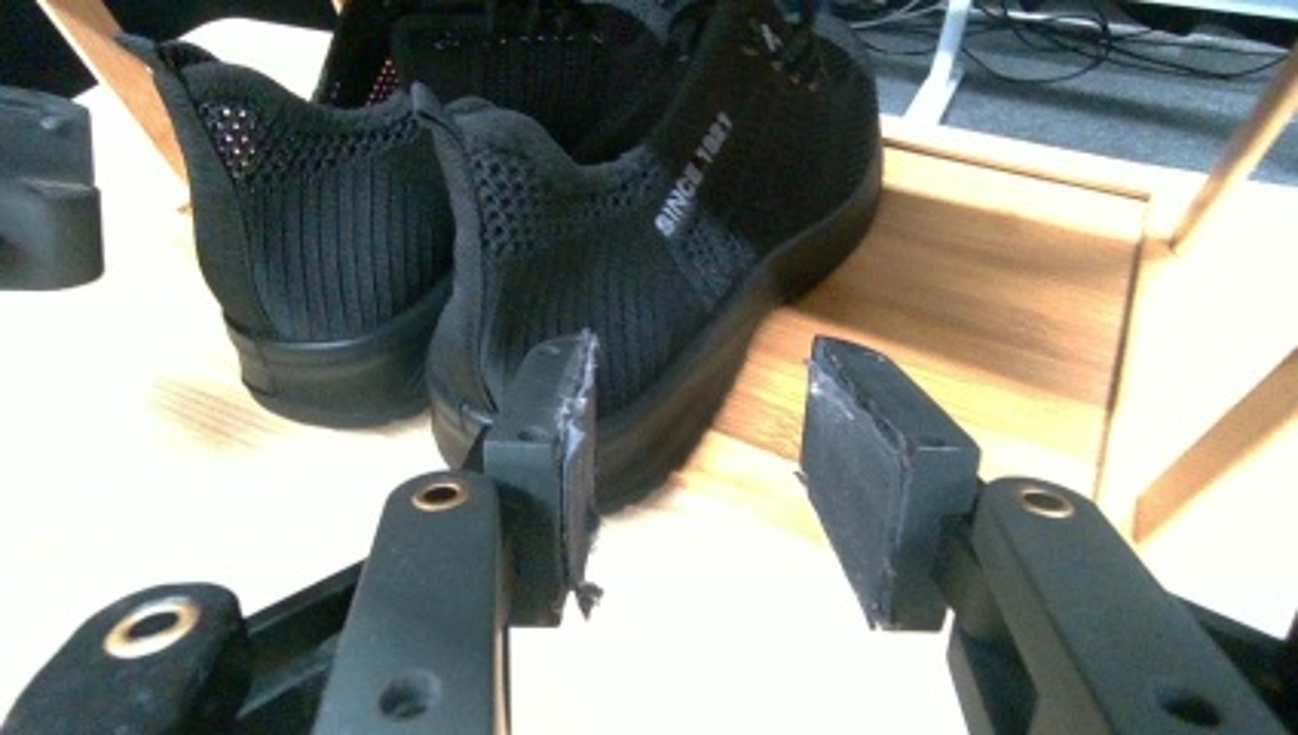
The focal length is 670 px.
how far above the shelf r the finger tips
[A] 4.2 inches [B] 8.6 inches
A
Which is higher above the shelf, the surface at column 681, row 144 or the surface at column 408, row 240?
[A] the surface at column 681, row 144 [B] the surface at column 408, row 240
A
